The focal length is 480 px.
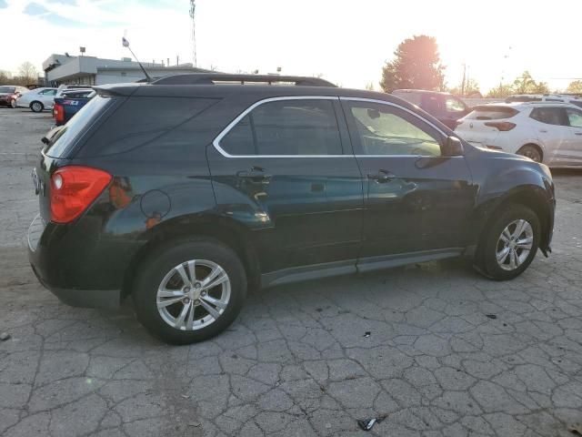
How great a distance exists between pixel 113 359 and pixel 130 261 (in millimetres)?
649

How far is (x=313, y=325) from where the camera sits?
3543 mm

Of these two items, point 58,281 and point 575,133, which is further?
point 575,133

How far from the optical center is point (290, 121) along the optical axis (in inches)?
136

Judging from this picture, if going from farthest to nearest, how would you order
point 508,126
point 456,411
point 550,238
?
point 508,126
point 550,238
point 456,411

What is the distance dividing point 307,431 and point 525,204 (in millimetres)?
3245

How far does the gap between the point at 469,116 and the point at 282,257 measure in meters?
8.54

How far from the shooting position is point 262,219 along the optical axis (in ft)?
10.6

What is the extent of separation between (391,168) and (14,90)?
1521 inches

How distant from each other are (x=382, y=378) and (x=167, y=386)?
1.28 m

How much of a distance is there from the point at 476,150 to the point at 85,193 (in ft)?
10.5

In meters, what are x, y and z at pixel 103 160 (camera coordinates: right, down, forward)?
(-1.12, -0.34, 2.84)

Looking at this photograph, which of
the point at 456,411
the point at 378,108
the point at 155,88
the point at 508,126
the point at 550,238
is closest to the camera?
the point at 456,411

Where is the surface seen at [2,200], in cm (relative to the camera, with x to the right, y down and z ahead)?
(-416, -26, 687)

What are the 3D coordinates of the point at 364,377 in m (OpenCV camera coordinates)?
(0.45, 0.97, 2.90)

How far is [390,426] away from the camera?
2.48 meters

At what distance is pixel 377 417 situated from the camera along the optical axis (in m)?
2.55

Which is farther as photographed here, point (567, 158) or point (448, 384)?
point (567, 158)

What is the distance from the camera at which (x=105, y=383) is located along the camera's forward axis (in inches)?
109

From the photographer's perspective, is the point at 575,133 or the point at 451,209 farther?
the point at 575,133

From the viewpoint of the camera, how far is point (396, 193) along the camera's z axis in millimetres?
3713

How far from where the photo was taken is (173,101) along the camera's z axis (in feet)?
10.2

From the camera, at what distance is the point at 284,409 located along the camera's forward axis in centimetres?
259
